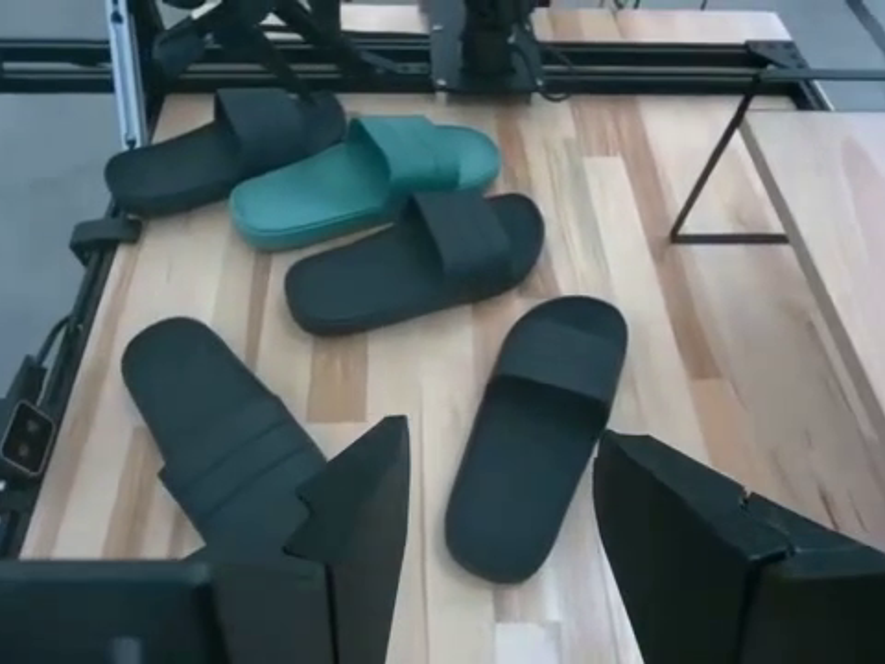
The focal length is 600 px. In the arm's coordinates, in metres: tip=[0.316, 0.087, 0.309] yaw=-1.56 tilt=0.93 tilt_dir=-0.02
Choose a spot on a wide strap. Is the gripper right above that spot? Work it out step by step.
Wide strap: pixel (555, 356)
Spot straight below the gripper: (436, 634)
Offset right in the image ≈ 0.081 m
Offset up in the image ≈ 0.176 m
Image right, in the arm's axes = (cos(yaw), sin(yaw)) = (cos(-1.56), sin(-1.56)) = (0.011, -1.000)
Image up, in the arm's axes = (-sin(yaw), cos(yaw)) = (1.000, 0.011)
Move = offset right * image right + offset up * image up = 0.081 * (0.011, -1.000) + 0.176 * (1.000, 0.011) = (0.177, -0.079) m
Target = tip + move = (0.316, 0.087) + (0.177, -0.079) = (0.493, 0.008) m
Length of the move = sqrt(0.177^2 + (-0.079)^2) = 0.194 m
Lined up (within 0.02 m)? 0.194 >= 0.02, so no
